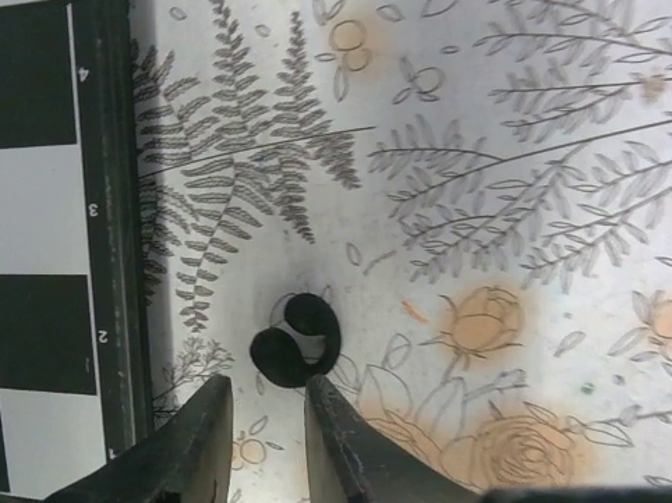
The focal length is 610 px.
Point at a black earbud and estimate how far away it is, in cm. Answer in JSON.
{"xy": [275, 350], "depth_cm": 17.6}
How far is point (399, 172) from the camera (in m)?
0.16
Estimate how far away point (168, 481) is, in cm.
8.2
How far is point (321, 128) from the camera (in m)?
0.16
